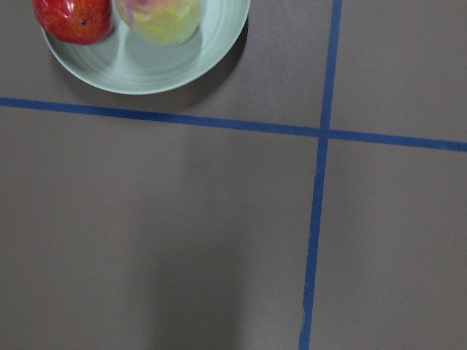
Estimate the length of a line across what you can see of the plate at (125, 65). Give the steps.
Actual size ~ 18.7 cm
Opposite edges: (53, 53), (233, 44)
Size in pixels = sqrt((233 - 53)**2 + (53 - 44)**2) = 180 px
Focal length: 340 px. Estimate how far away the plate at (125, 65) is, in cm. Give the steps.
Distance = focal length * actual size / size in pixels = 340 * 18.7 / 180 = 35.3 cm
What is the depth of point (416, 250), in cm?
34.0
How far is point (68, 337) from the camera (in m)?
0.345
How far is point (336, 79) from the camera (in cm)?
36.6
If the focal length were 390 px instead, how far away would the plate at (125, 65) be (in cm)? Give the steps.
Distance = focal length * actual size / size in pixels = 390 * 18.7 / 180 = 40.5 cm
